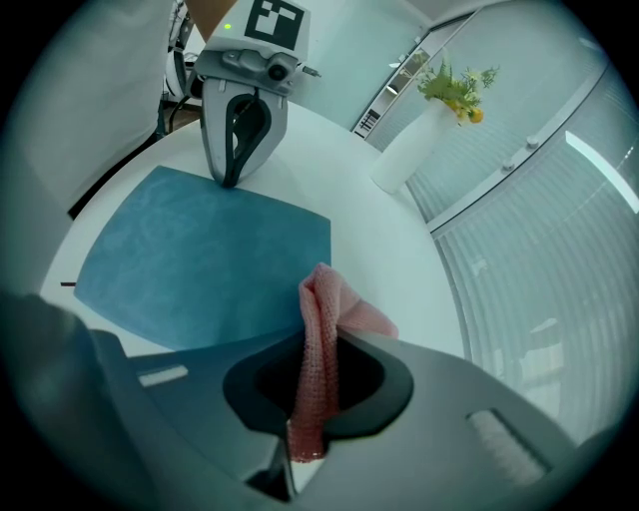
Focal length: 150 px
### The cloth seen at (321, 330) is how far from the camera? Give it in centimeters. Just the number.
9.4

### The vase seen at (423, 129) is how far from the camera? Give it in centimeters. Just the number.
22.7

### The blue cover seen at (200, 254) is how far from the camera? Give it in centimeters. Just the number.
9.4

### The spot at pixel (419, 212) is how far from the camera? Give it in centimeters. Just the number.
40.9

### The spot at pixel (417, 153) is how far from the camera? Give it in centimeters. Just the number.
26.2

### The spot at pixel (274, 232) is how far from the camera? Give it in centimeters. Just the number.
13.5

